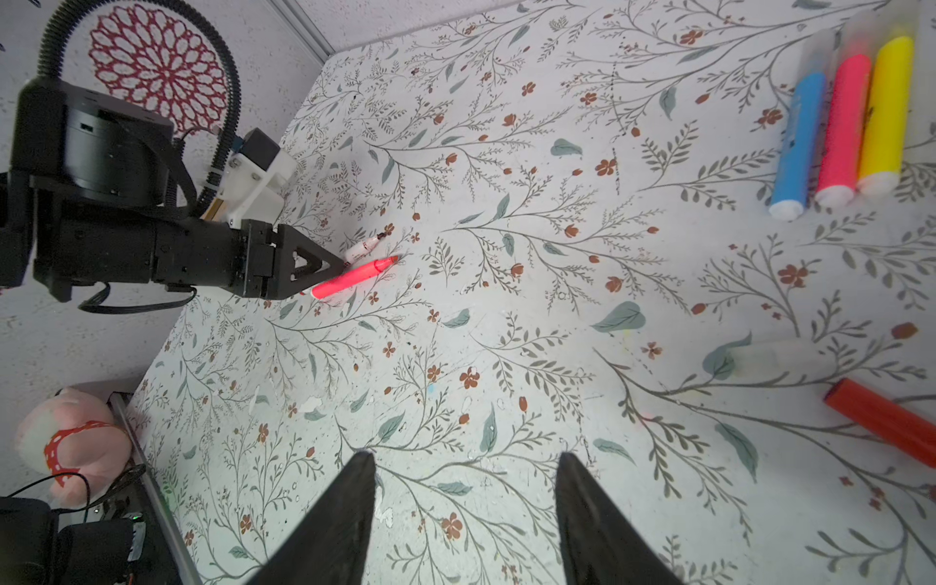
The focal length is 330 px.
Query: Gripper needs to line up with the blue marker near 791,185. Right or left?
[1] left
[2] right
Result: 2
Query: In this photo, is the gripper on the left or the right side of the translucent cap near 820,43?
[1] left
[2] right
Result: 1
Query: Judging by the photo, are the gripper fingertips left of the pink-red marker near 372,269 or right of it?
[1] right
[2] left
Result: 1
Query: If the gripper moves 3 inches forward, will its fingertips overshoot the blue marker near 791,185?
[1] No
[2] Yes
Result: 1
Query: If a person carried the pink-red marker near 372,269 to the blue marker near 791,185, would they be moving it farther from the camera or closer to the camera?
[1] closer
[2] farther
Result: 1
